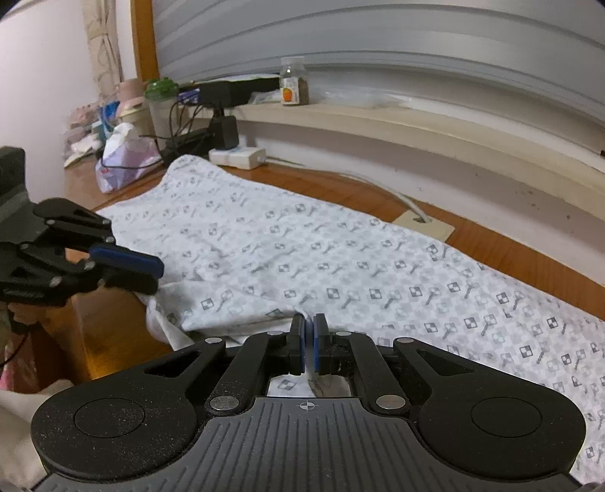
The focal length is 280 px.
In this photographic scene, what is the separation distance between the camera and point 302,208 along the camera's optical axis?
0.32m

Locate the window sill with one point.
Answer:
[378,114]

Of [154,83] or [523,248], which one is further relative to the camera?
[154,83]

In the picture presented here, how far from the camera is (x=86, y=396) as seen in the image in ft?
0.15

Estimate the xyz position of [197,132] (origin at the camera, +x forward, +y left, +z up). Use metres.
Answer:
(0.532, 0.238, 0.262)

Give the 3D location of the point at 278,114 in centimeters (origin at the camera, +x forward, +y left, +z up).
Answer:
(42.6, 5.1, 23.3)

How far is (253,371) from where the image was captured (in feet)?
0.23

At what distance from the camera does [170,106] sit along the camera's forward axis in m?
0.61

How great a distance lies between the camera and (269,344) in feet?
0.31

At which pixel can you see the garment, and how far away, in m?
(340,265), 0.253 m

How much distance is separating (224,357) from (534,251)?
1.176 feet

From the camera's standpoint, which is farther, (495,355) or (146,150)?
(146,150)

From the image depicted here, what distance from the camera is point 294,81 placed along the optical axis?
0.40m

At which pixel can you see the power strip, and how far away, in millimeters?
(238, 156), 493 millimeters

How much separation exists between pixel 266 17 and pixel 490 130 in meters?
0.49

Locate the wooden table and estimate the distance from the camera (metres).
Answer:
[511, 250], 0.273 metres

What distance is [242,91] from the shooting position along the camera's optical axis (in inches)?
18.86

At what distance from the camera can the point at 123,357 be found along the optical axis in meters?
0.19

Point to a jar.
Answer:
[294,81]

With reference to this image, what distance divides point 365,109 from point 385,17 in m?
0.16

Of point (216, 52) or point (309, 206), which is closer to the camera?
point (309, 206)

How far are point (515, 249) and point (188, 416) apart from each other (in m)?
0.36
